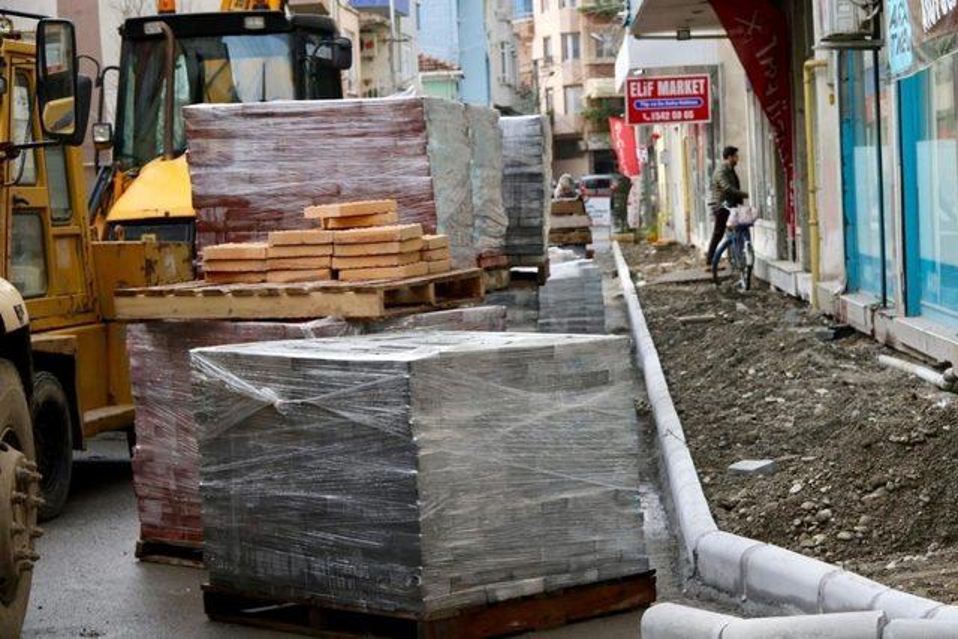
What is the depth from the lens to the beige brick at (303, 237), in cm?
990.6
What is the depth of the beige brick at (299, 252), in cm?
988.3
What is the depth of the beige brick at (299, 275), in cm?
984.4
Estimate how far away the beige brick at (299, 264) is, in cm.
987.5
